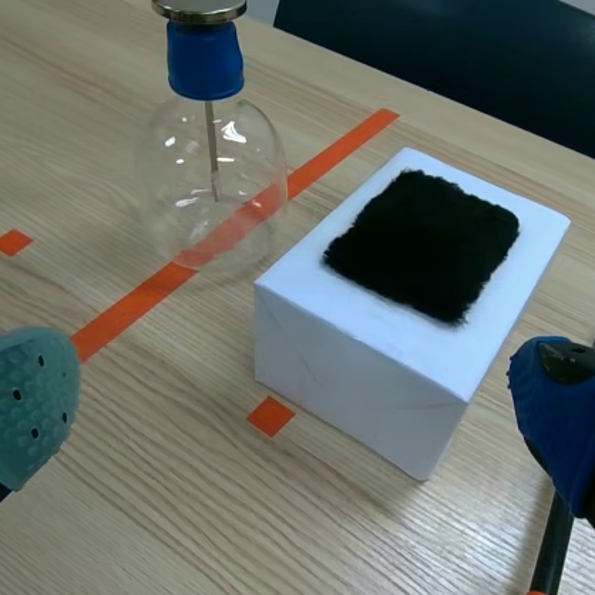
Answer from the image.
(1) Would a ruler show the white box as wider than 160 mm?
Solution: no
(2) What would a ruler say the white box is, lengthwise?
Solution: 165 mm
